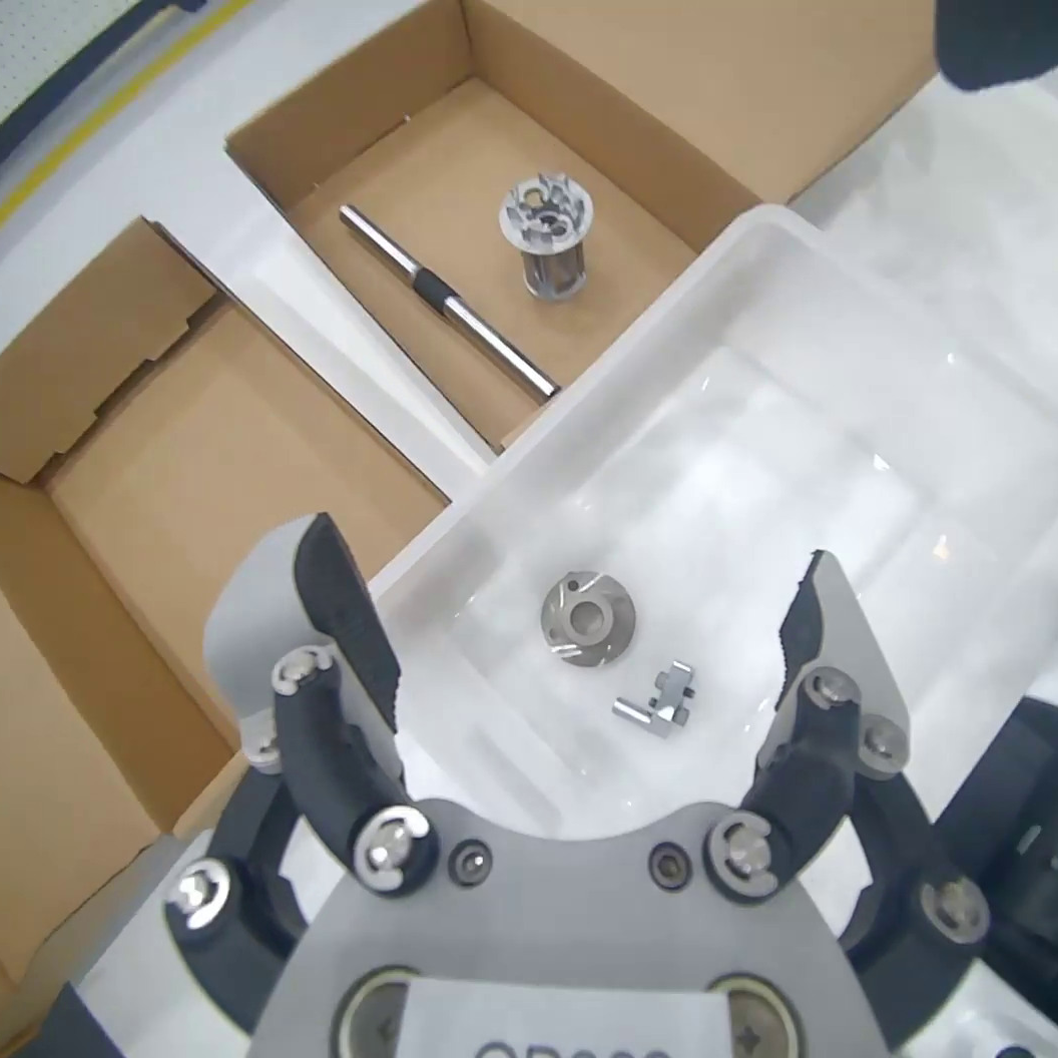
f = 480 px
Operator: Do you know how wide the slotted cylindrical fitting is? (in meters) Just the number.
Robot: 0.047
